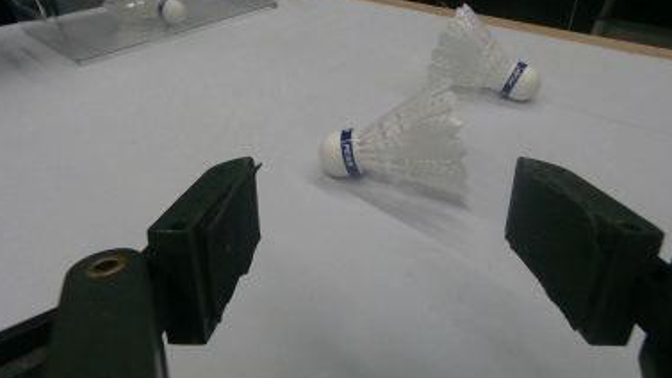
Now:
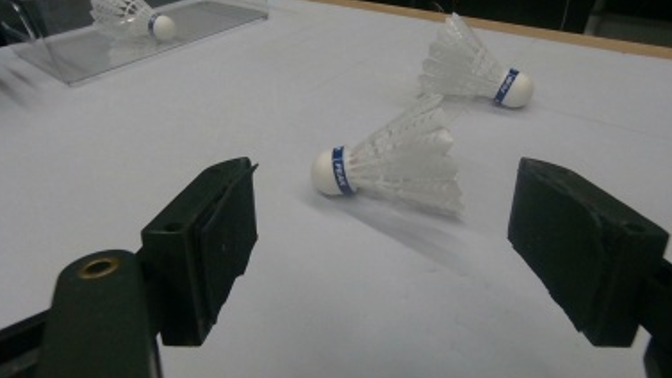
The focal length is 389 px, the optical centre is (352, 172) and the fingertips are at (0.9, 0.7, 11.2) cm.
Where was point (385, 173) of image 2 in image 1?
[393, 156]
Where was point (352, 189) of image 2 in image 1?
[359, 171]
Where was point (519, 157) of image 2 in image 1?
[519, 155]
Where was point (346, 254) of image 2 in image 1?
[352, 233]
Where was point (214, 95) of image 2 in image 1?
[222, 78]
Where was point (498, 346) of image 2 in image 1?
[498, 328]
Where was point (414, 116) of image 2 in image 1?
[424, 99]
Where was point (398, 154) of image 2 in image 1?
[407, 137]
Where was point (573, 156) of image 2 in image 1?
[577, 149]
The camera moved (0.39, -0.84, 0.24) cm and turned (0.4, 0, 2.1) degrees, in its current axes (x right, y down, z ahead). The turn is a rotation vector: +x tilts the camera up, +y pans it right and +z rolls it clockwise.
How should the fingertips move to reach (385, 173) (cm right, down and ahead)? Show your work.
Same point in image 1: (393, 156)
Lens distortion: small
Without the rotation = (393, 156) rotated by (-0.4, 0, -2.1) degrees = (392, 157)
Shift in y = 157 - 173 = -16 px
Pixels from centre = 157 - 172 = -15 px
Depth = (focal length × move down - pixels from centre × move ahead) / shift = (389 × (-0.84) - (-15) × 0.24) / (-16) = (-326.76 - (-3.6)) / (-16) = -323.16 / (-16) = 20.2 cm
Right of the camera = (x - centre x) × depth / focal length = (385 - 352) × 20.2 / 389 = 1.7 cm
Down from the camera = (y - centre y) × depth / focal length = (173 - 172) × 20.2 / 389 = 0.1 cm
Offset = (right, down, depth) - fingertips = (1.7, 0.1, 20.2) - (0.9, 0.7, 11.2) = (0.8, -0.6, 9.0) cm
Between the fingers? no
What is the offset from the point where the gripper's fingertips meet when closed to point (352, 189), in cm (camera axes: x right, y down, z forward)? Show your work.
Same point in image 1: (359, 171)
Lens distortion: small
Without the rotation = (359, 171) rotated by (-0.4, 0, -2.1) degrees = (359, 173)
Shift in y = 173 - 189 = -16 px
Pixels from centre = 173 - 172 = 1 px
Depth = (focal length × move down - pixels from centre × move ahead) / shift = (389 × (-0.84) - 1 × 0.24) / (-16) = (-326.76 - 0.24) / (-16) = -327 / (-16) = 20.4 cm
Right of the camera = (x - centre x) × depth / focal length = (352 - 352) × 20.4 / 389 = 0.0 cm
Down from the camera = (y - centre y) × depth / focal length = (189 - 172) × 20.4 / 389 = 0.9 cm
Offset = (right, down, depth) - fingertips = (0.0, 0.9, 20.4) - (0.9, 0.7, 11.2) = (-0.9, 0.2, 9.2) cm
Between the fingers? no
